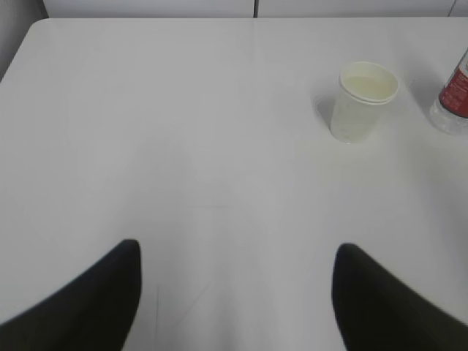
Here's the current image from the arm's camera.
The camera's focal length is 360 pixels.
(1) What's the range from the camera to the cup?
Solution: Around 0.426 meters.
(2) Estimate the actual length of the cup.
Solution: Around 0.097 meters.
